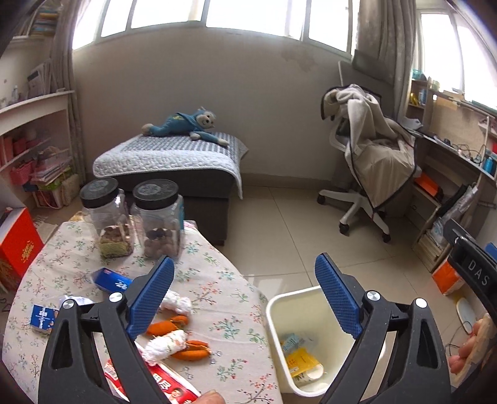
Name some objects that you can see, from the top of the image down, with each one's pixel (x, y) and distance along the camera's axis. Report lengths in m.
1. office chair: [368, 73]; 0.864 m
2. blue plush monkey: [195, 124]; 0.844 m
3. beige blanket: [379, 153]; 0.694 m
4. bed: [205, 173]; 0.604 m
5. clear jar with black lid: [103, 203]; 0.296 m
6. clear jar with black lid: [157, 210]; 0.325 m
7. blue box: [109, 281]; 0.259 m
8. white trash bin: [308, 311]; 0.392 m
9. yellow packet: [300, 361]; 0.367 m

